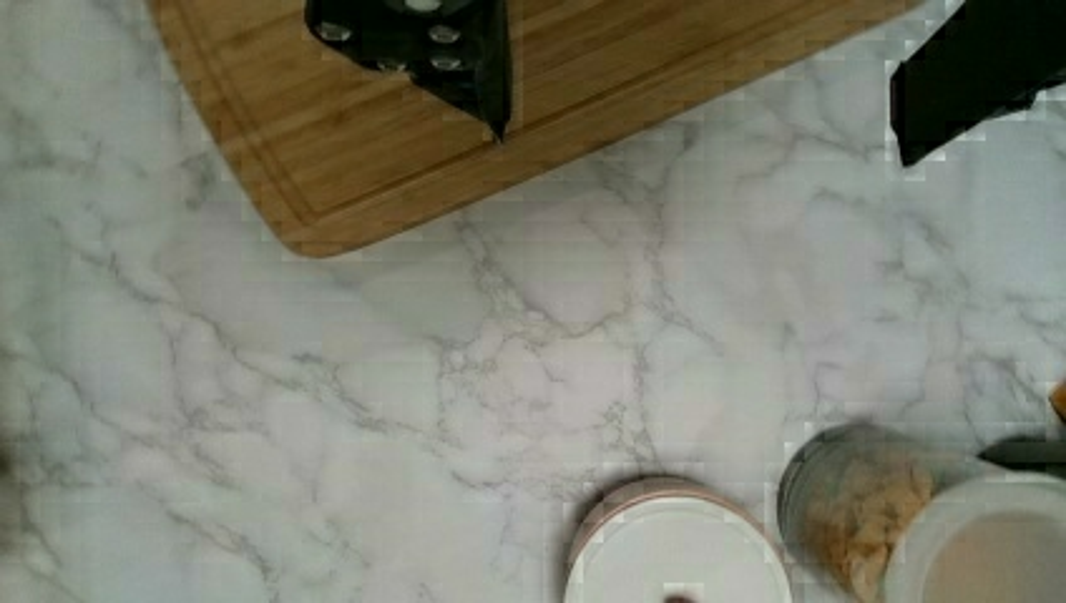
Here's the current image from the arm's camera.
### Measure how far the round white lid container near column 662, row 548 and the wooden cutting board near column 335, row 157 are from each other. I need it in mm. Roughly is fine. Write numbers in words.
two hundred sixty-three millimetres

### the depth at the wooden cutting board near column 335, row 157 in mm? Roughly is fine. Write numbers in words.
four hundred seventeen millimetres

